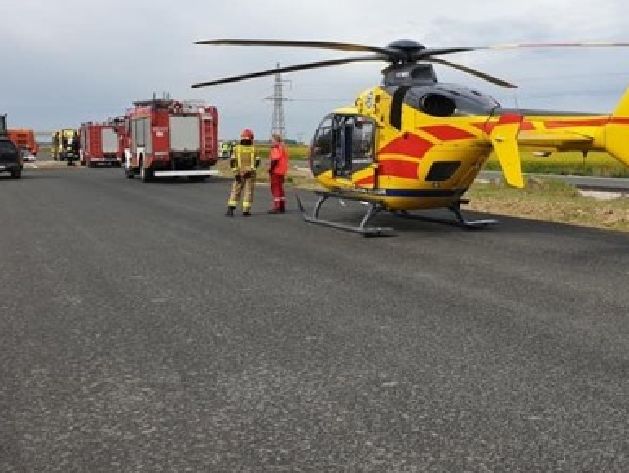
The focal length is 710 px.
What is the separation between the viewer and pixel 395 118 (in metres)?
12.1

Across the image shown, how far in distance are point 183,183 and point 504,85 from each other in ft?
56.1

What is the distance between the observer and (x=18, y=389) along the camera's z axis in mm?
4984

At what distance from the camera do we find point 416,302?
7.13m

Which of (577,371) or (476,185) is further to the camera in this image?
(476,185)

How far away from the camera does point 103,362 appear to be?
5.49m

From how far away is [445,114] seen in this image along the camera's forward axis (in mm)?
11515

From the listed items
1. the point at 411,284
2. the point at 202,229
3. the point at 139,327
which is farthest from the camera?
the point at 202,229

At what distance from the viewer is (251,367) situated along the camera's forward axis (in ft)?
17.3

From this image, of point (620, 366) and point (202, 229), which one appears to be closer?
point (620, 366)

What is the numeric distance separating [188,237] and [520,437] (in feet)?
29.4

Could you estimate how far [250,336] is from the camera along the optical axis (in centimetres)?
607

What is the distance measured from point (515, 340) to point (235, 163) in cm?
1078

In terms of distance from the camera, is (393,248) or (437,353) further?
(393,248)

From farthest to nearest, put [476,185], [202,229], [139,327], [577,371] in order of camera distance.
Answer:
1. [476,185]
2. [202,229]
3. [139,327]
4. [577,371]

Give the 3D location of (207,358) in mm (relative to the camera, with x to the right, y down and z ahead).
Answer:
(-800, 908, 5524)

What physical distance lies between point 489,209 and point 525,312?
33.2 feet

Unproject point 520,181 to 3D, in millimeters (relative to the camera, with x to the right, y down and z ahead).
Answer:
(2932, -775, 9927)

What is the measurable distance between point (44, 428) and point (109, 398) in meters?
0.51

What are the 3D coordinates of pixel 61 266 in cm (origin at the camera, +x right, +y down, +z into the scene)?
(-332, 38, 961)

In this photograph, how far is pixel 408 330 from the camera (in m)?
6.12

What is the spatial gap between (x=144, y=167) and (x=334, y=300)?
22.2 m

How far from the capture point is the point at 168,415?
4442mm
